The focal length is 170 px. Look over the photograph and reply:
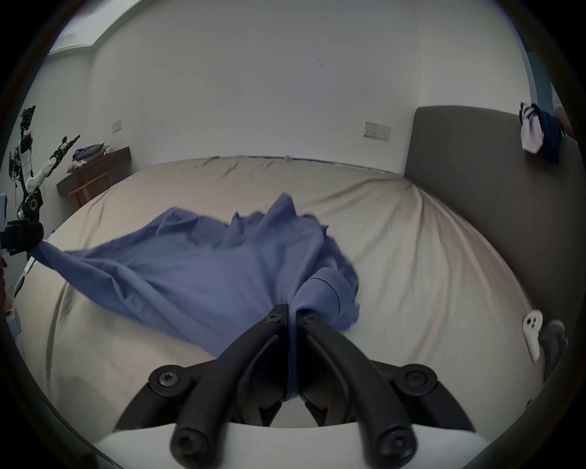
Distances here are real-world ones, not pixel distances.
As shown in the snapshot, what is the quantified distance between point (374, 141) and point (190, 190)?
3.504 feet

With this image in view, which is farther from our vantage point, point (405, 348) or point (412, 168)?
point (412, 168)

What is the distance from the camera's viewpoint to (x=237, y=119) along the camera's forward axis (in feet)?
2.982

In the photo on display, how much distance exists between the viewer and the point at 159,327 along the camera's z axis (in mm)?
149

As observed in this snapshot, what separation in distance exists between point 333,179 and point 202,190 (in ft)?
1.558

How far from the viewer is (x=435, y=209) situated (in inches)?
18.86

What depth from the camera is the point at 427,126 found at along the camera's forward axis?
2.122 feet

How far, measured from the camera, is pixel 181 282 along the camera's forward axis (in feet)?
0.659

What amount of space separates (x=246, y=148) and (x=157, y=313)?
1.105 m

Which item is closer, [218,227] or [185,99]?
[218,227]

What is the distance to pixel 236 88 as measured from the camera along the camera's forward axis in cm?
78.2

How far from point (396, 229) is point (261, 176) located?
0.503 metres

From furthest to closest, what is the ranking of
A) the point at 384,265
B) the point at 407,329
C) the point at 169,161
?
the point at 169,161 → the point at 384,265 → the point at 407,329

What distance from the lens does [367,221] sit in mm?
383

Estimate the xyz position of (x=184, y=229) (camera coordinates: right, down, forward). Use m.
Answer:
(-0.222, -0.012, 0.309)

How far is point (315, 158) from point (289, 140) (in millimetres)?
205

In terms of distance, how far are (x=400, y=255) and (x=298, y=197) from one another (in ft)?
0.996

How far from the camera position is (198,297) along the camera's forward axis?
0.185 meters

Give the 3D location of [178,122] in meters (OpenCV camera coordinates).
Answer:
(-0.822, -0.805, 0.894)

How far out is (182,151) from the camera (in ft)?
3.370

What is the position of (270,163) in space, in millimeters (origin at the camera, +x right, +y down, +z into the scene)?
(-111, -352, 807)

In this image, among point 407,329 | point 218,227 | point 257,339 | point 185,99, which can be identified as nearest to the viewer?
point 257,339

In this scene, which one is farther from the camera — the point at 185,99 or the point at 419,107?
the point at 185,99
